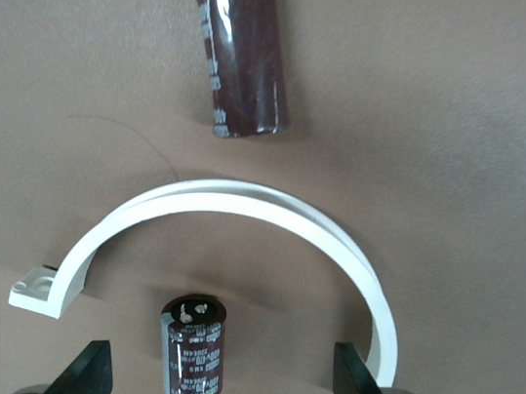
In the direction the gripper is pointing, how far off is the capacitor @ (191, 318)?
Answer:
0.009 meters
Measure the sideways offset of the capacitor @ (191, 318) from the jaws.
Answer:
0.014 meters to the left
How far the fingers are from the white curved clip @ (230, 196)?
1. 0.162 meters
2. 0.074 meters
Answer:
2.
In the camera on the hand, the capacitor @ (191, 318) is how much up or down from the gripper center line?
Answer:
0.017 meters up
